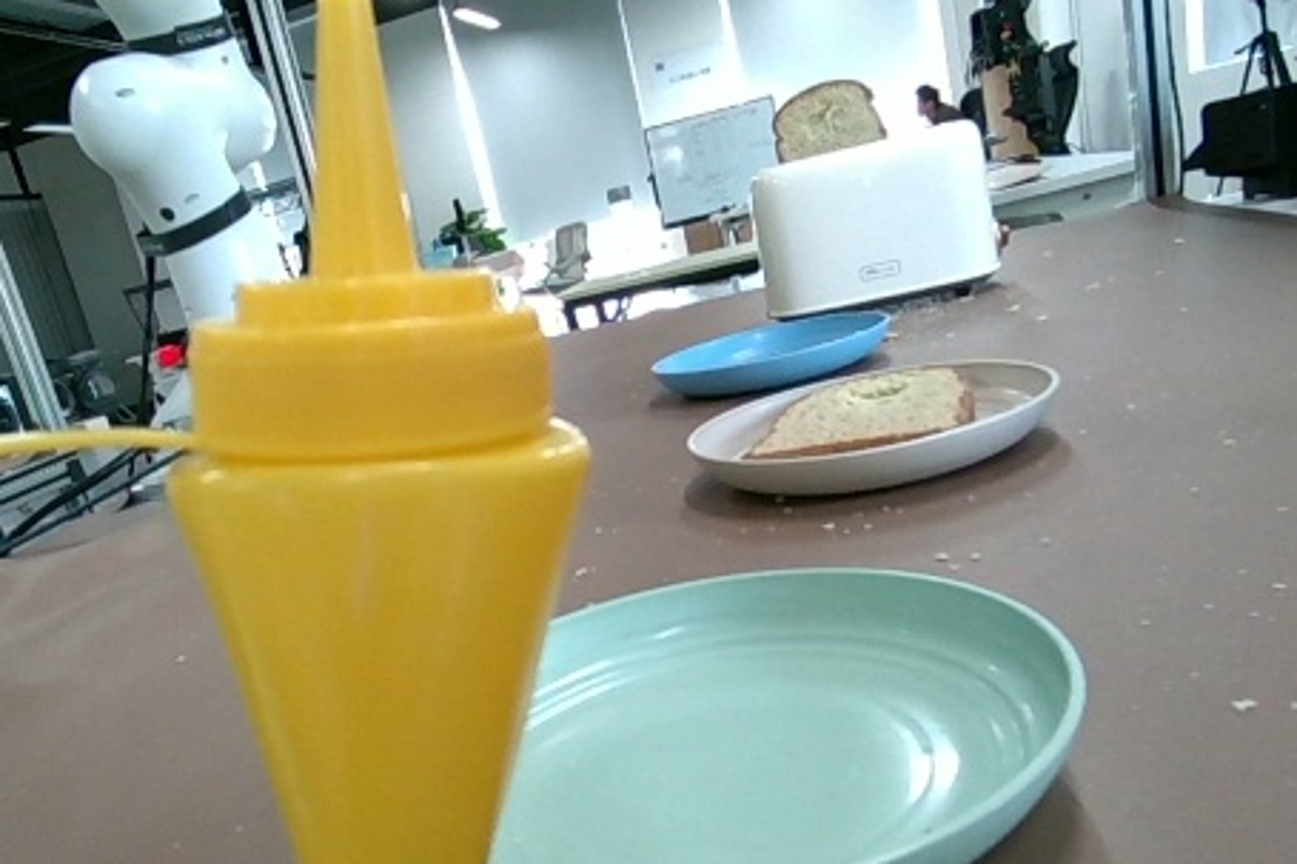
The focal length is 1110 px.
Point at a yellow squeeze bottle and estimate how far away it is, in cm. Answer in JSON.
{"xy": [377, 489], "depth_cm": 10.0}
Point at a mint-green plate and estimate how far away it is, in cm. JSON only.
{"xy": [765, 757], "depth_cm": 32.0}
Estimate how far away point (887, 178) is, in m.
1.09
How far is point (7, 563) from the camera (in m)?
0.93
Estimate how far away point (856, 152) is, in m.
1.10
